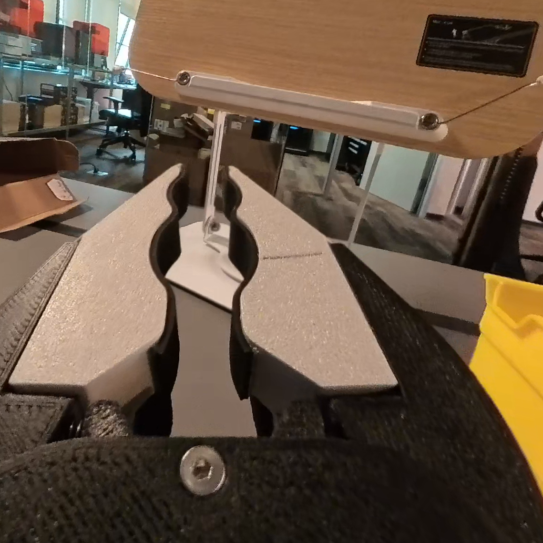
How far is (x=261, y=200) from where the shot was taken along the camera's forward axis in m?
0.112

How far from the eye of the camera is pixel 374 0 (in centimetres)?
28.6

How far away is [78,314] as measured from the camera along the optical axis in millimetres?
74

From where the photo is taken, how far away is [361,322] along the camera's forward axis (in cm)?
8.2

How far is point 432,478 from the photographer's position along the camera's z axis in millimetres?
61

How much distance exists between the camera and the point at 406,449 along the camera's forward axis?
0.066 meters

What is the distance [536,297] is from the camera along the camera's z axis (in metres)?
0.202
